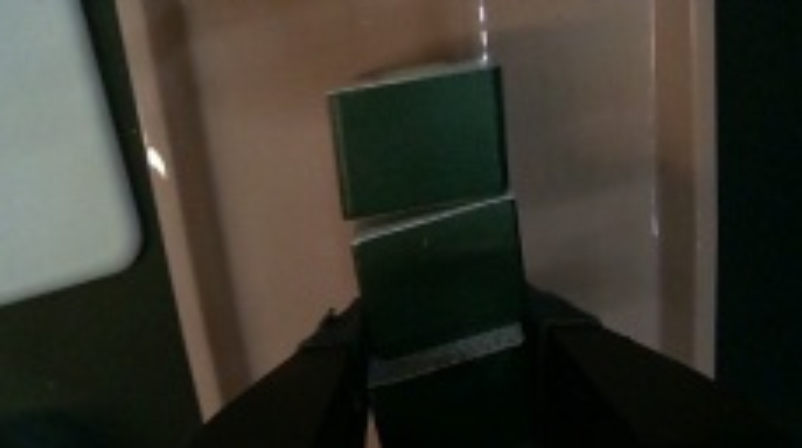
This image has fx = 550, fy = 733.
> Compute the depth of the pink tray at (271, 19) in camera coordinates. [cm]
15.0 centimeters
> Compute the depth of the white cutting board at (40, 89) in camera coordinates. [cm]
14.9 centimeters
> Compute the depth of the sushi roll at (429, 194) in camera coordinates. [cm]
11.2 centimeters
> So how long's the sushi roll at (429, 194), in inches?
1.3 inches
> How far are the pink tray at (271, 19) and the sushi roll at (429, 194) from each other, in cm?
7.0 centimeters
